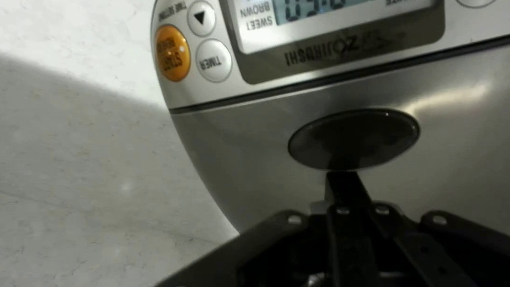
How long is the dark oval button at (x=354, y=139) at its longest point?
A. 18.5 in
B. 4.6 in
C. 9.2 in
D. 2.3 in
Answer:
D
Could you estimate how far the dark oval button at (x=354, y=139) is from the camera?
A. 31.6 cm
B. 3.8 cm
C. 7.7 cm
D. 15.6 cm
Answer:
D
